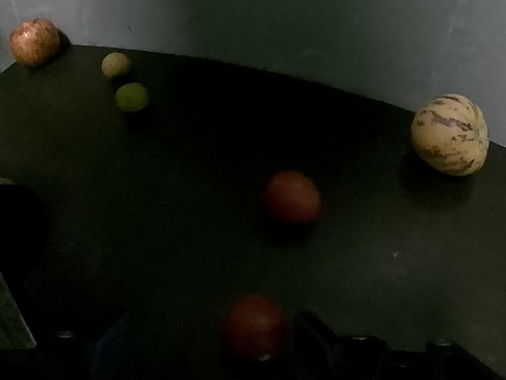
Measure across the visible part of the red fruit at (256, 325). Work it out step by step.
Actual size ≈ 3.0 cm
Opposite edges: (256, 295), (256, 363)
Size in the image = 363 − 295 = 68 px
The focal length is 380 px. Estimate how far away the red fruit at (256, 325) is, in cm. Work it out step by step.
Depth = focal length × actual size / size in the image = 380 × 3.0 / 68 = 16.8 cm
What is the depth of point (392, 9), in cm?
20.8
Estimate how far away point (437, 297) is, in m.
0.17
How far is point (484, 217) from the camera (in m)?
0.19
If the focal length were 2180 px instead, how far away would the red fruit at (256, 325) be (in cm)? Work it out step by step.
Depth = focal length × actual size / size in the image = 2180 × 3.0 / 68 = 96.2 cm
